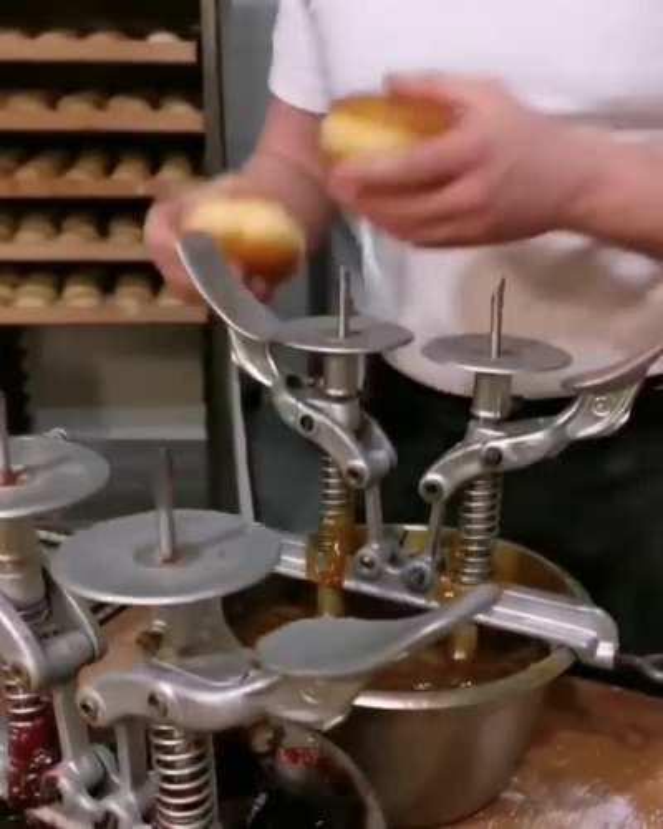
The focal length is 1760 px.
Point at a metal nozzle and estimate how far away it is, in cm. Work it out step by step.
Location: (164, 508)
Edge pixels: (163, 450), (168, 562)
Size in the image = sqrt((168 - 163)^2 + (562 - 450)^2) = 112 px
Physical size: about 5.1 cm
Depth = focal length * physical size / size in the image = 1760 * 5.1 / 112 = 80.1 cm
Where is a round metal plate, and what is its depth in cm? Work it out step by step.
Location: (166, 584)
Edge pixels: (52, 567), (279, 551)
Size in the image = sqrt((279 - 52)^2 + (567 - 551)^2) = 228 px
Physical size: about 10.2 cm
Depth = focal length * physical size / size in the image = 1760 * 10.2 / 228 = 78.7 cm
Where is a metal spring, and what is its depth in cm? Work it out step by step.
Location: (478, 529)
Edge pixels: (468, 586), (488, 475)
Size in the image = sqrt((488 - 468)^2 + (586 - 475)^2) = 113 px
Physical size: about 6.4 cm
Depth = focal length * physical size / size in the image = 1760 * 6.4 / 113 = 99.7 cm
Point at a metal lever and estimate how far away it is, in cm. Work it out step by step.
Location: (280, 678)
Edge pixels: (88, 718), (496, 599)
Size in the image = sqrt((496 - 88)^2 + (718 - 599)^2) = 425 px
Physical size: about 18.2 cm
Depth = focal length * physical size / size in the image = 1760 * 18.2 / 425 = 75.4 cm
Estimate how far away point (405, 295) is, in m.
1.237
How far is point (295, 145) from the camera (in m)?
1.287
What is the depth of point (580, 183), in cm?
92.7
